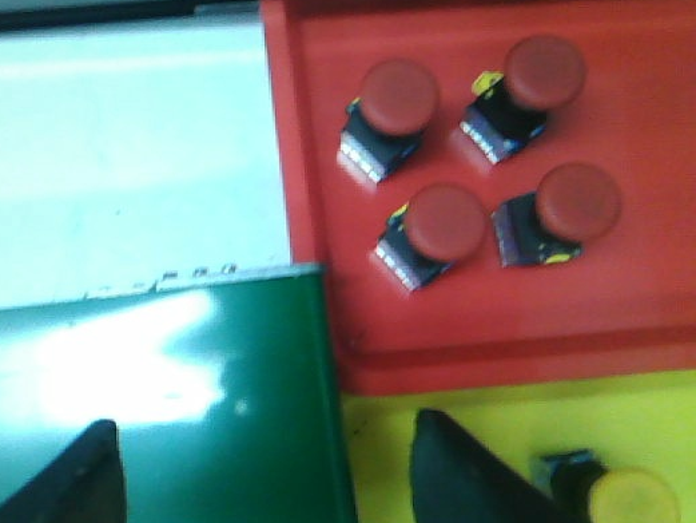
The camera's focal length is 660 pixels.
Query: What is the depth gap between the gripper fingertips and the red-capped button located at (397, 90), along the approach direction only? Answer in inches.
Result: Something like 8.8 inches.
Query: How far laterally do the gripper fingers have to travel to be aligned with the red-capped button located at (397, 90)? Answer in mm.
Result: Close to 57 millimetres to the right.
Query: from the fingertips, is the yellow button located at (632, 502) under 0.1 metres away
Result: No.
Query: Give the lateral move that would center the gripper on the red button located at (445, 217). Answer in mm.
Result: Something like 77 millimetres to the right.
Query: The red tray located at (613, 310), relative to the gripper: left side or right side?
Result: Right, I think.
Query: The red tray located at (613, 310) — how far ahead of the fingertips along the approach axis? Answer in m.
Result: 0.242 metres forward.
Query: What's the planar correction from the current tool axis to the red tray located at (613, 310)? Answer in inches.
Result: Go 7.4 inches to the right and 2.8 inches down.
